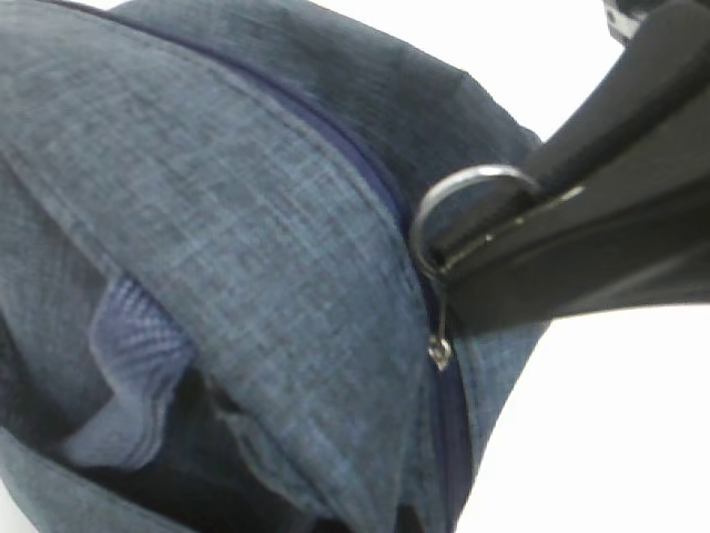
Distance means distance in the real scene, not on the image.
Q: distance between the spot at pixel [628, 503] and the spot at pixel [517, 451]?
6.0 centimetres
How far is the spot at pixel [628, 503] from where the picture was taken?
28.6 centimetres
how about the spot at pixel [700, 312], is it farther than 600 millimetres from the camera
no
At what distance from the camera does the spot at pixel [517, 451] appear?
29.5 centimetres
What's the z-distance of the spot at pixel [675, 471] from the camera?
29.9 centimetres
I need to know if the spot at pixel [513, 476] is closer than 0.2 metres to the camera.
no
